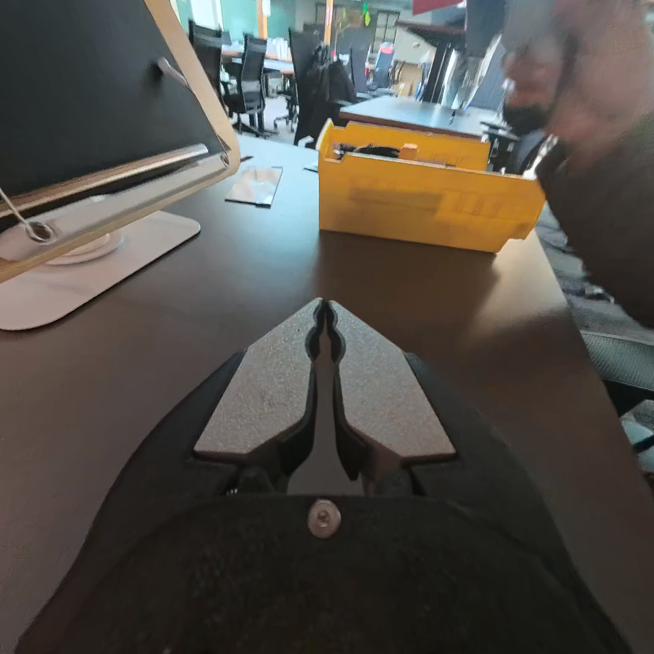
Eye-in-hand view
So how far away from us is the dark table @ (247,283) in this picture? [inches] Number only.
11.5
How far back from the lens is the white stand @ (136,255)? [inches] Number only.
11.8
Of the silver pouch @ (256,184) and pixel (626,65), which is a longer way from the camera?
silver pouch @ (256,184)
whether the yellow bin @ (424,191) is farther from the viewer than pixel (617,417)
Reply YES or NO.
YES
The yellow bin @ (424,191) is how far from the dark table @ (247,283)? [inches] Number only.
9.6
